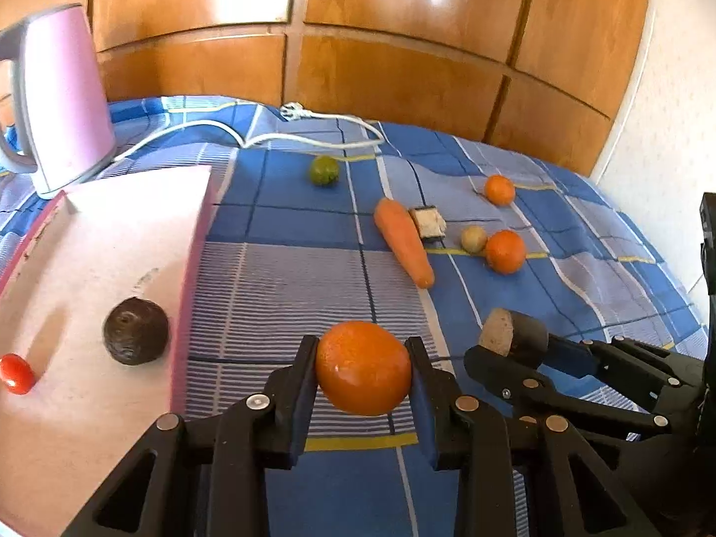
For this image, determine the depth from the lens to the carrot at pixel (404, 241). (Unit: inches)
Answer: 9.3 in
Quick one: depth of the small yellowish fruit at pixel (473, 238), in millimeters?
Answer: 261 mm
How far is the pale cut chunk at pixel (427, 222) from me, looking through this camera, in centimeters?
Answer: 25.4 cm
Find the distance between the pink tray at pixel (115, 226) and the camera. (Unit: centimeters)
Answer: 20.9 cm
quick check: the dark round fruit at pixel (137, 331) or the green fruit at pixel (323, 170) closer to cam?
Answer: the dark round fruit
